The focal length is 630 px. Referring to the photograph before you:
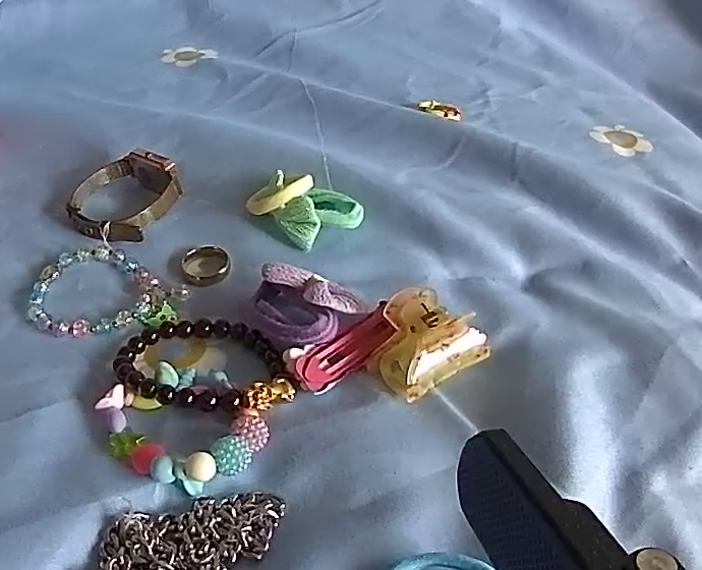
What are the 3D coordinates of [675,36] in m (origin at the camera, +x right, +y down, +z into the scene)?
(0.325, -0.223, 0.510)

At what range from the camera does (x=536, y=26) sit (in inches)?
20.29

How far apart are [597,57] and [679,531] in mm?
447

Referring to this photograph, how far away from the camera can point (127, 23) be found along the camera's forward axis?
1.622 ft

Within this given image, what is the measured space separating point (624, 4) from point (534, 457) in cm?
49.4

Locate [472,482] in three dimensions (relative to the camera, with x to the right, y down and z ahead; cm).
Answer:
(2.3, 3.5, 10.9)

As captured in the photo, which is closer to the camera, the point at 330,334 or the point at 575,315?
the point at 330,334

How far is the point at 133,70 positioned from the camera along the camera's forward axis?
446 millimetres

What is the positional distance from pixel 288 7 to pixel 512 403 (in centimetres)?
41.0

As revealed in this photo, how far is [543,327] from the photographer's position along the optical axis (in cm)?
25.8

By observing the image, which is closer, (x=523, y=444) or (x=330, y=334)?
(x=523, y=444)

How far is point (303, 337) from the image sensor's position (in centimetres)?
23.1

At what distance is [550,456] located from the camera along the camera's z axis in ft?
0.666

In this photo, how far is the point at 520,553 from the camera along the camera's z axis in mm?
91

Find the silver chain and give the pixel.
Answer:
(181, 545)

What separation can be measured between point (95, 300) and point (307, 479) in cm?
13.5

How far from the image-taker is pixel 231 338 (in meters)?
0.256

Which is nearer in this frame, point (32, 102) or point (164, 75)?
point (32, 102)
